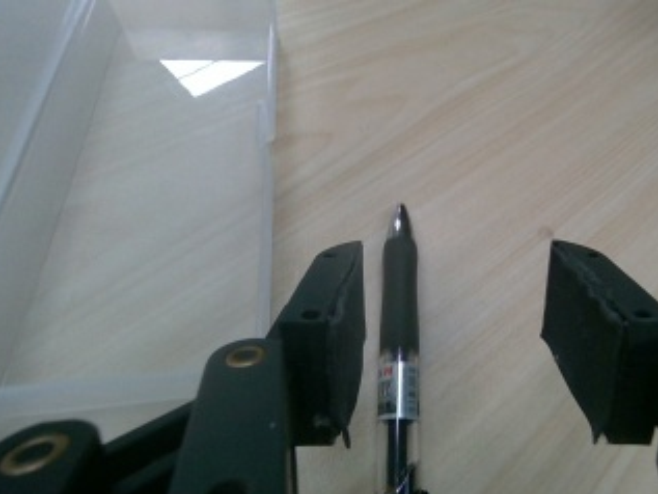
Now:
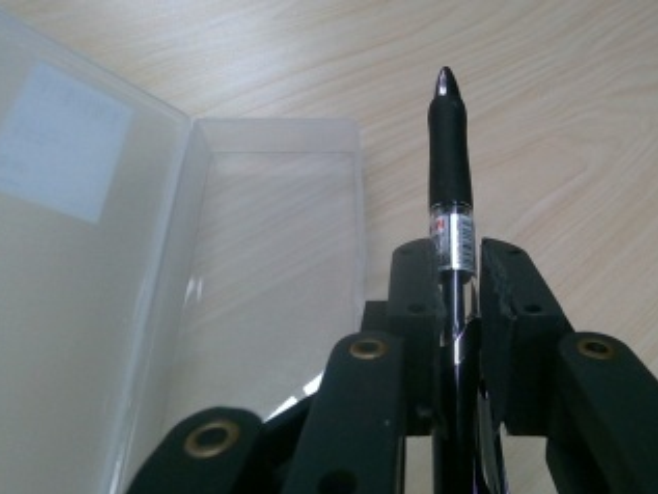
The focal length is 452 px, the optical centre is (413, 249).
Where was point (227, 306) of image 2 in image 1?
[127, 160]
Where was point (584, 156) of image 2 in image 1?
[514, 43]
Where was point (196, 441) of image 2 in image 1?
on the gripper
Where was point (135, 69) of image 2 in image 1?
out of view
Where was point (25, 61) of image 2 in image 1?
out of view
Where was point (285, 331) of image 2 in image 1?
[188, 182]
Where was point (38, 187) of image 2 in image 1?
out of view
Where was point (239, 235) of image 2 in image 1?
[146, 99]
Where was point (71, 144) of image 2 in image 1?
out of view
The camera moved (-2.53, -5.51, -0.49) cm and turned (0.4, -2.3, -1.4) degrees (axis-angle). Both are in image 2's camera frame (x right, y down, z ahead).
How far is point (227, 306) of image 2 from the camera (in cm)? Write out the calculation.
Match in image 1: (127, 160)
Lens distortion: small
Without the rotation = (127, 160) rotated by (-0.4, 2.3, 1.4) degrees = (154, 159)
Disparity in y = 159 - 306 = -147 px
Pixels from centre = 159 - 249 = -90 px
Depth = (focal length * move down - pixels from centre * move ahead) / disparity = (452 * (-5.51) - (-90) * (-0.49)) / (-147) = (-2490.52 - 44.1) / (-147) = -2534.62 / (-147) = 17.2 cm
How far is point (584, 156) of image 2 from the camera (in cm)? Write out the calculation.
Match in image 1: (514, 43)
Lens distortion: small
Without the rotation = (514, 43) rotated by (-0.4, 2.3, 1.4) degrees = (538, 48)
Disparity in y = 48 - 156 = -108 px
Pixels from centre = 48 - 249 = -201 px
Depth = (focal length * move down - pixels from centre * move ahead) / disparity = (452 * (-5.51) - (-201) * (-0.49)) / (-108) = (-2490.52 - 98.49) / (-108) = -2589.01 / (-108) = 24.0 cm
